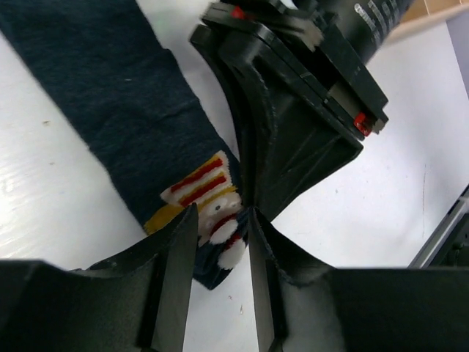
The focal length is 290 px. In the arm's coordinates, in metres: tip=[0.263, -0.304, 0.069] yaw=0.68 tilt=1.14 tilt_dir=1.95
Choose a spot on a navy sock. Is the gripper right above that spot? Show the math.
Navy sock: at (93, 53)
Going straight down, the gripper lands at: (179, 215)
Offset right in the picture ≈ -0.064 m
Offset up in the picture ≈ 0.093 m
Picture right, in the arm's axes = (cos(yaw), sin(yaw)) = (cos(0.68), sin(0.68)) = (0.778, 0.629)
Picture up, in the arm's axes = (-sin(yaw), cos(yaw)) = (-0.629, 0.778)
Move = offset right × picture right + offset up × picture up = -0.064 × (0.778, 0.629) + 0.093 × (-0.629, 0.778) = (-0.108, 0.032) m
Goal = tip + move = (0.263, -0.304) + (-0.108, 0.032) = (0.155, -0.272) m
Distance to move = √((-0.108)² + 0.032²) = 0.113 m
Lined up (within 0.02 m)? 0.113 ≥ 0.02, so no
